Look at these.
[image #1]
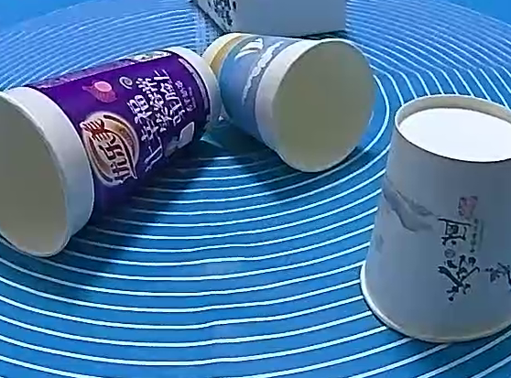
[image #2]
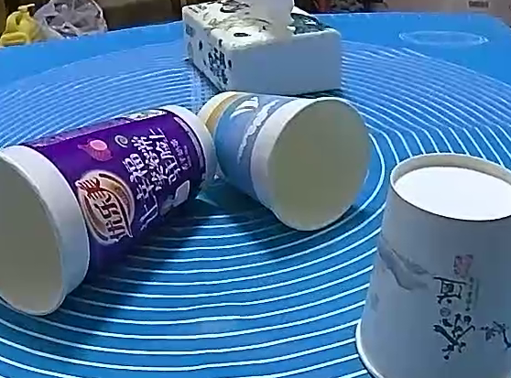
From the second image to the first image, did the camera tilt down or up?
down

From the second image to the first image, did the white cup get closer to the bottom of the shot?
no

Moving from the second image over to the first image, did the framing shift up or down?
down

